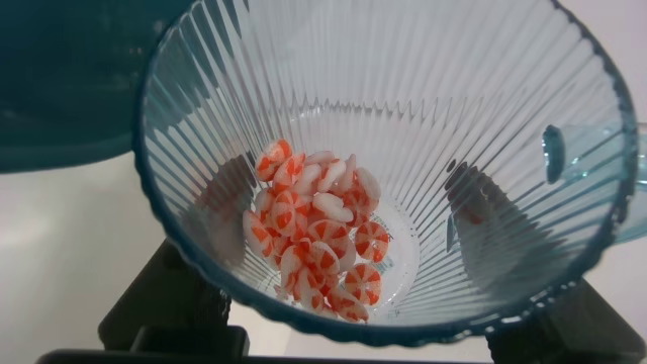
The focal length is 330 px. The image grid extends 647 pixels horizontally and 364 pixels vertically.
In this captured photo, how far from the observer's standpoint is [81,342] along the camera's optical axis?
172 mm

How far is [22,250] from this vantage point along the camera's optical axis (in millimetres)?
139

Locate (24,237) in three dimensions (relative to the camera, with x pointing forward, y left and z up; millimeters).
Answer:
(140, 128, -22)

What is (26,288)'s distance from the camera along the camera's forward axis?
14.3 centimetres

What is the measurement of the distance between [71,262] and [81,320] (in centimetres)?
3.4

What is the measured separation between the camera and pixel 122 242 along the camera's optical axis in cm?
19.2

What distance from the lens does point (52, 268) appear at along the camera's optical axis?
15.3 cm

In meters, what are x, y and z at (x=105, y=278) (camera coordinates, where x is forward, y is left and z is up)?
(0.182, 0.121, -0.052)

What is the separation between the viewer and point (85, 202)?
0.166 metres

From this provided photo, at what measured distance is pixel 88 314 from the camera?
17.4cm

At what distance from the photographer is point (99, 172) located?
0.172 meters

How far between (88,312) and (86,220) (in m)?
0.051

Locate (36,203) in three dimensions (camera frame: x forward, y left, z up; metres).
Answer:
(0.143, 0.125, -0.008)

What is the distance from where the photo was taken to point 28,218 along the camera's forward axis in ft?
0.461
